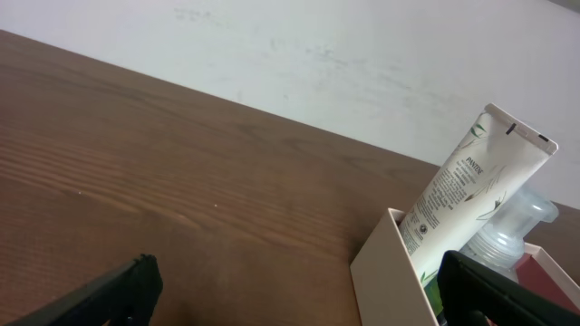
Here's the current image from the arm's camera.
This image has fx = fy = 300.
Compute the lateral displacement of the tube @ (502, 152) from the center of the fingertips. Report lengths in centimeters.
14.8cm right.
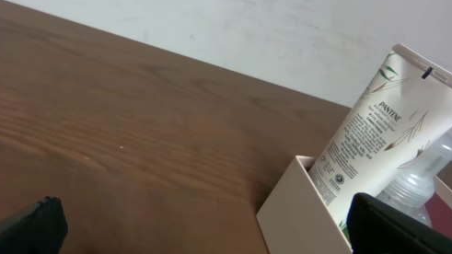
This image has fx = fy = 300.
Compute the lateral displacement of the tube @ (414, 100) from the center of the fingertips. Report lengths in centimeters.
14.9cm right.
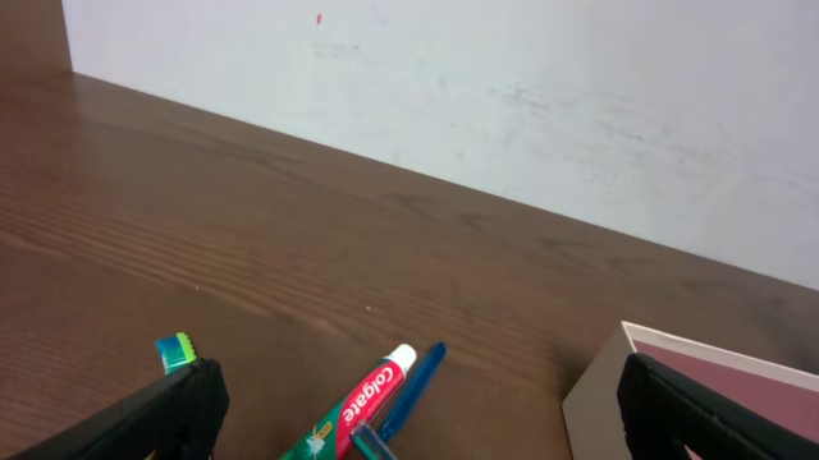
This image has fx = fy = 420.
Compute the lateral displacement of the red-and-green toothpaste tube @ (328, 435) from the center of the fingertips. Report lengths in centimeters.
4.8cm left.
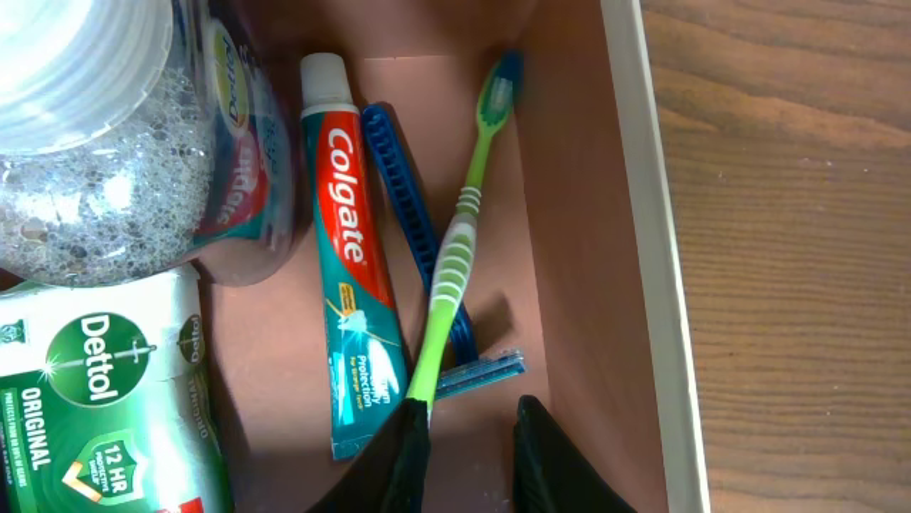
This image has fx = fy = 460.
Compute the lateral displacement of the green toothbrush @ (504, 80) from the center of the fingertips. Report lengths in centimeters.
1.9cm right.
